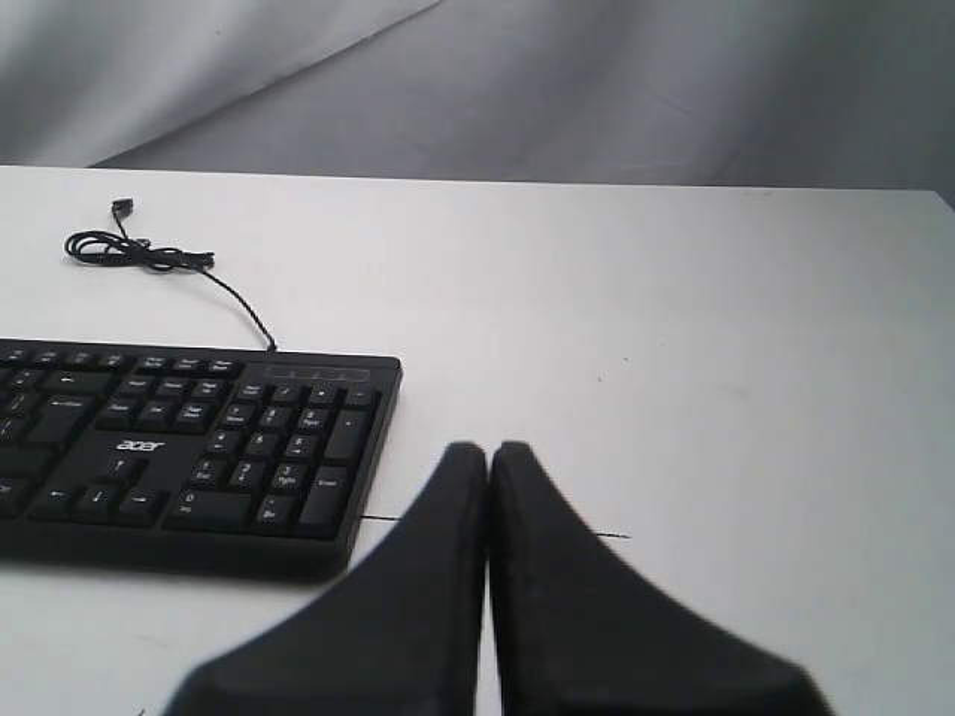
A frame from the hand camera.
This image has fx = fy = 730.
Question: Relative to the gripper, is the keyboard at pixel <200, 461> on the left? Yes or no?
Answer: Yes.

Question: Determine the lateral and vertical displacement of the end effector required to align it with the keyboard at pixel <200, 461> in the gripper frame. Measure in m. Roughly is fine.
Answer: Left 0.13 m, down 0.10 m.

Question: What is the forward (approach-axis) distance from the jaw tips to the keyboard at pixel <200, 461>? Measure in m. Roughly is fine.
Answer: ~0.20 m.

